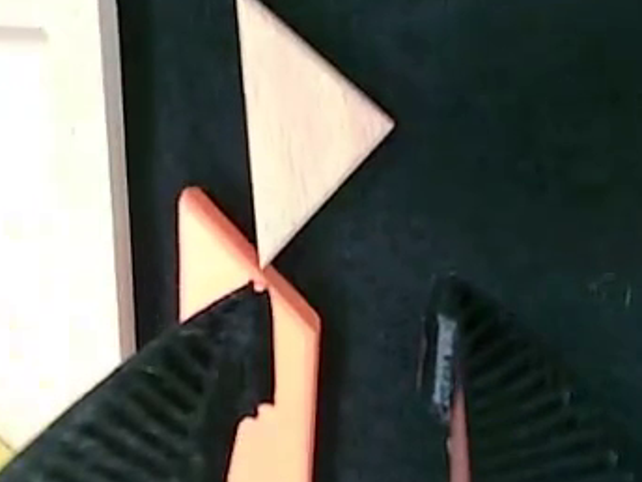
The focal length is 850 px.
### Depth estimate for the tan triangle seen at <292, 118>, please. Give it in m. Digits only.
0.141

### How far off is the point at <195, 434> from whoever took this picture, in m? Digits only.
0.099

### I'd like the distance from the camera to the orange parallelogram seen at <273, 421>. Give it in m. Digits only.
0.163

### The point at <575, 71> is how far from the camera, in m? Digits only.
0.143

### Any idea how far the point at <195, 434> is from the tan triangle seen at <292, 118>, in m? Digits only.
0.060

### I need to know which of the point at <432, 99> and the point at <618, 477> is farther from the camera.
point at <432, 99>

### what depth is the point at <122, 329> at
Give it in m. Digits only.
0.159

### I'd like the distance from the camera to the point at <90, 25>. Give it in m. Digits only.
0.142

